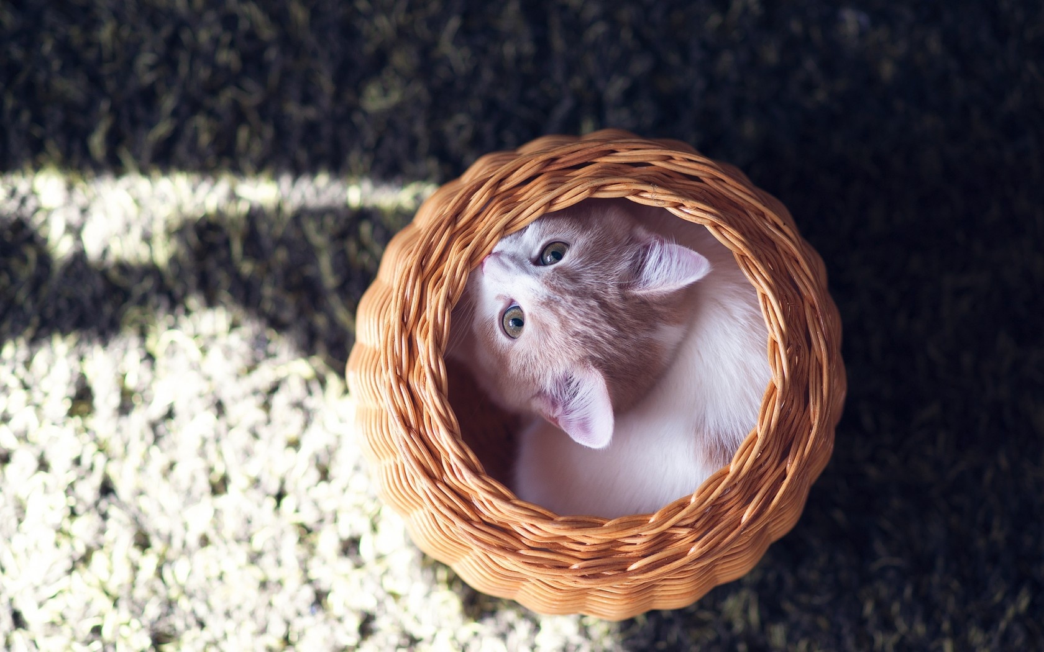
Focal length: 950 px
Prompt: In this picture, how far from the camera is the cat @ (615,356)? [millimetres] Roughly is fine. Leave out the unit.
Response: 476

